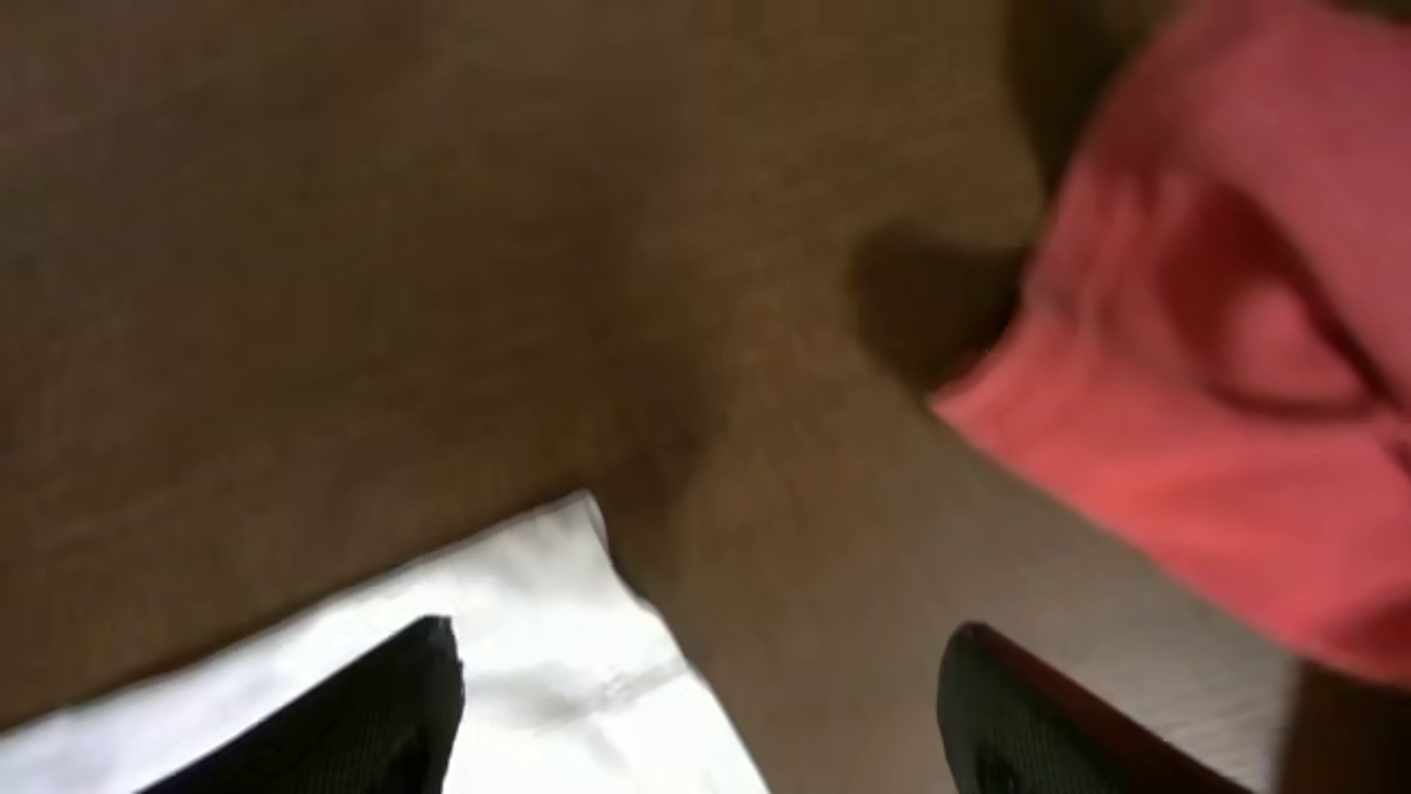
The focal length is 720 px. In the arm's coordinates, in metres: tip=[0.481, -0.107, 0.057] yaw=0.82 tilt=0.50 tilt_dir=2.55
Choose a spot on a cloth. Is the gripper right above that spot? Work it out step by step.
Cloth: at (596, 717)
Spot straight below the gripper: (725, 570)
Offset right in the image: about -0.029 m
Offset up in the image: about -0.033 m
Image right, in the arm's axes = (cos(yaw), sin(yaw)) = (cos(0.82), sin(0.82)) = (0.682, 0.731)
Image up, in the arm's axes = (-sin(yaw), cos(yaw)) = (-0.731, 0.682)
Move = offset right * image right + offset up * image up = -0.029 * (0.682, 0.731) + (-0.033) * (-0.731, 0.682) = (0.004, -0.044) m
New position = tip + move = (0.481, -0.107) + (0.004, -0.044) = (0.485, -0.151) m
Length of the move = sqrt(0.004^2 + (-0.044)^2) = 0.044 m
Lined up (within 0.02 m)? 0.044 >= 0.02, so no
